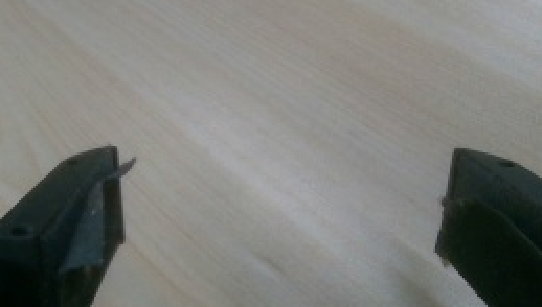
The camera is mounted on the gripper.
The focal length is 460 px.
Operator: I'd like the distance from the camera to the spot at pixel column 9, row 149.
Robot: About 15.6 cm
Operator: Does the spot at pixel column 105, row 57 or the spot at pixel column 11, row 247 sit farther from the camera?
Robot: The spot at pixel column 105, row 57
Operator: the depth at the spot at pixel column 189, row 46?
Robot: About 17.2 cm
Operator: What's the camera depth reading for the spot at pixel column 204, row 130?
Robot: About 15.4 cm
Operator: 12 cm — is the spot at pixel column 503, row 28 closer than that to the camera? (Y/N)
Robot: N
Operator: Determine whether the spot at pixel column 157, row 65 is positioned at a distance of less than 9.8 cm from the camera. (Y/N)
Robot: N
